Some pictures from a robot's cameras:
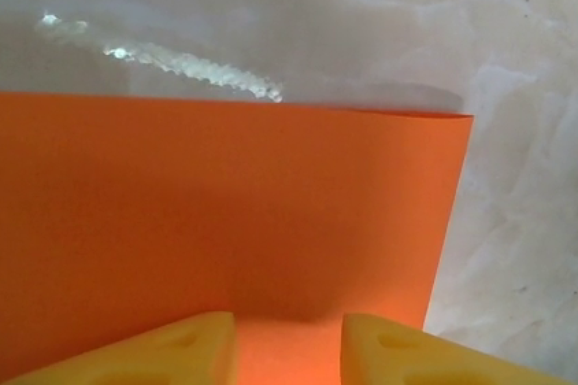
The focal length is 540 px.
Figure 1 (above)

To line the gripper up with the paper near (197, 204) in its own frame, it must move three centimetres up.
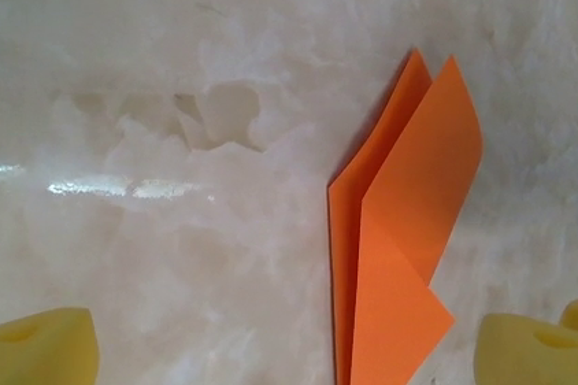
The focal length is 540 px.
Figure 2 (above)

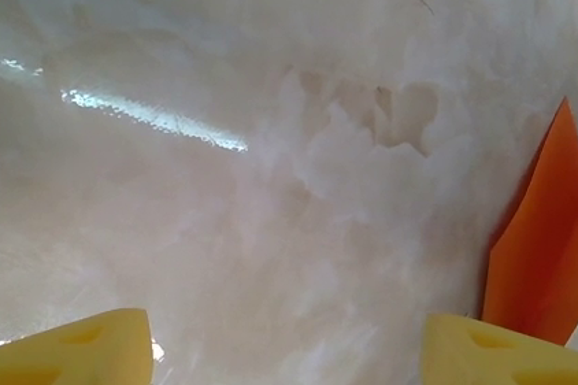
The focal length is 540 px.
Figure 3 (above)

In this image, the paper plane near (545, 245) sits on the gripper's right.
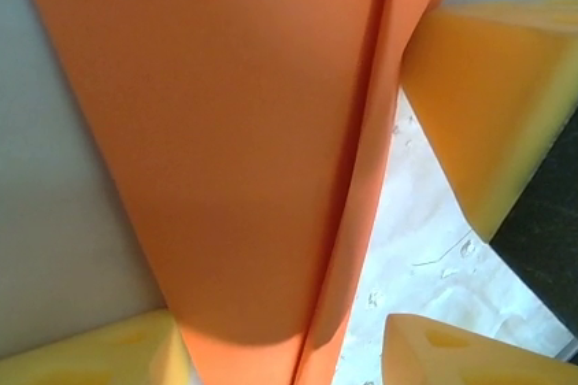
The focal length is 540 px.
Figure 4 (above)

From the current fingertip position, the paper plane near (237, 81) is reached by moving one centimetre left, four centimetres up and one centimetre forward.
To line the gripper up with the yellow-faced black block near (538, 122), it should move three centimetres right and four centimetres up.
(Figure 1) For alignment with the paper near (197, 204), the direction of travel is left.
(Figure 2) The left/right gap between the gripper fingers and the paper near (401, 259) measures six centimetres right.
